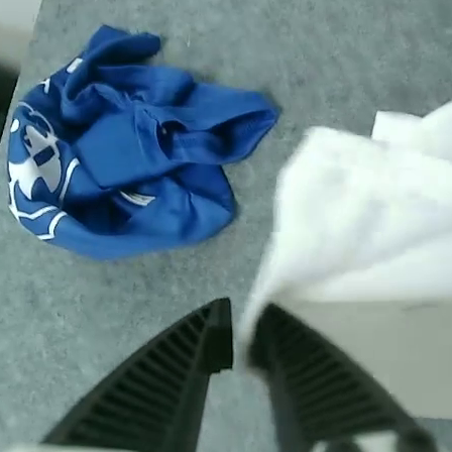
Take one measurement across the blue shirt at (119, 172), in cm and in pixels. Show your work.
Real size ≈ 13.0 cm
Endpoints: (84, 254), (167, 67)
Size in pixels = √((167 − 84)² + (254 − 67)²) = 205 px
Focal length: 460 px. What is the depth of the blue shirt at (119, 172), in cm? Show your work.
Depth = focal length × real size / size in pixels = 460 × 13.0 / 205 = 29.2 cm
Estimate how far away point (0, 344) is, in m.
0.304
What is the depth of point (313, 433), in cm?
8.4
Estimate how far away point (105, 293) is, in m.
0.289
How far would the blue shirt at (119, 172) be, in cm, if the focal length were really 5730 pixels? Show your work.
Depth = focal length × real size / size in pixels = 5730 × 13.0 / 205 = 363.4 cm
